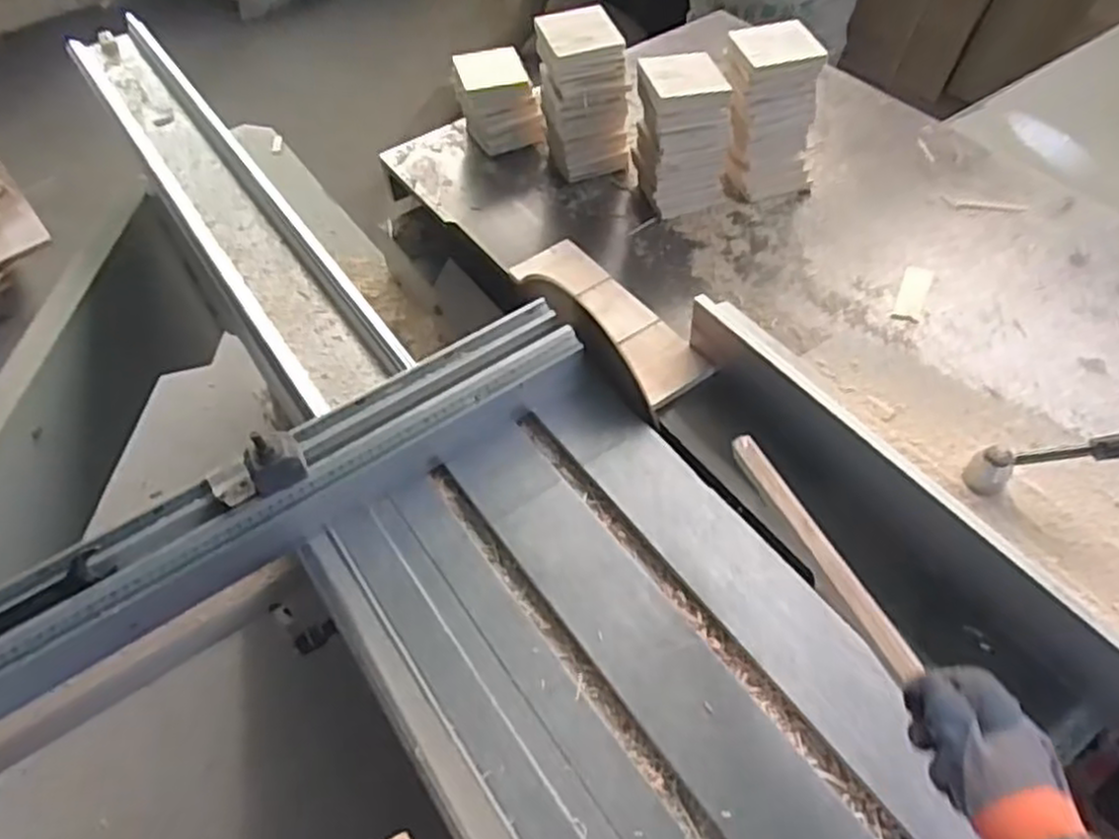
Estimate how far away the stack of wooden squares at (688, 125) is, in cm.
95.6
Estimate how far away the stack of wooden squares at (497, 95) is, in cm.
108.8
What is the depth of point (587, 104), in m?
0.962
